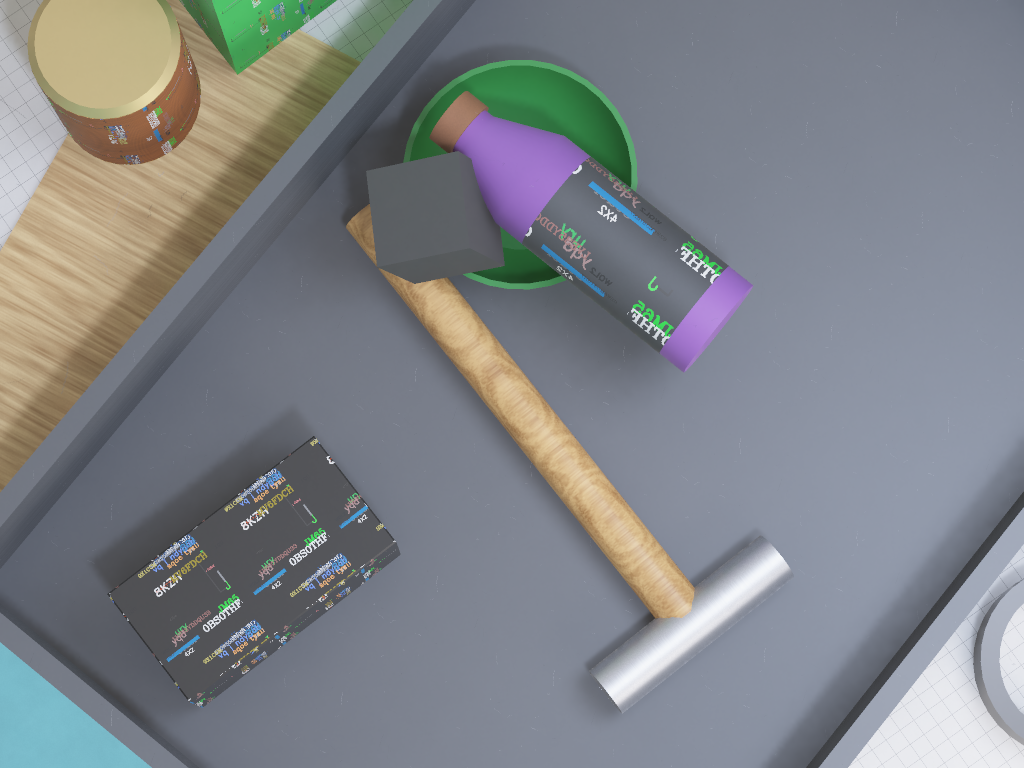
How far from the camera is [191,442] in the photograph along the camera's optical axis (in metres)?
1.530

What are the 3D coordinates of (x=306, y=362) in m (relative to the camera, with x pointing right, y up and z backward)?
(-0.105, 0.011, -1.537)

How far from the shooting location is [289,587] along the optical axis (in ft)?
4.760

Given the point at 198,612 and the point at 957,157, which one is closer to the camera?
the point at 198,612

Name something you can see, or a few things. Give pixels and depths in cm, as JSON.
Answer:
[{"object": "hammer", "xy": [593, 501], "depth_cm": 150.1}, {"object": "box", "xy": [255, 573], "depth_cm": 145.2}]

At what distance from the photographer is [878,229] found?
1.548m

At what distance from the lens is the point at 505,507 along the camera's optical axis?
152.6cm

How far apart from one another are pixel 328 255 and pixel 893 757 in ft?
1.260

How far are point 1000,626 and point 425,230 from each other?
0.349 metres

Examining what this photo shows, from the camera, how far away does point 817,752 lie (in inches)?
59.40

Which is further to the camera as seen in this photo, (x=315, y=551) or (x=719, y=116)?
(x=719, y=116)

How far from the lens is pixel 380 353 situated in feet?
5.044

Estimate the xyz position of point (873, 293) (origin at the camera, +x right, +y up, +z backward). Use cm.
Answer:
(18.5, 4.6, -154.3)

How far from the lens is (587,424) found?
1.533m

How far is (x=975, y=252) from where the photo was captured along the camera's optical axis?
154.7 cm

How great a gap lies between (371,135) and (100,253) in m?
0.152

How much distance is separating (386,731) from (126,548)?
161 millimetres
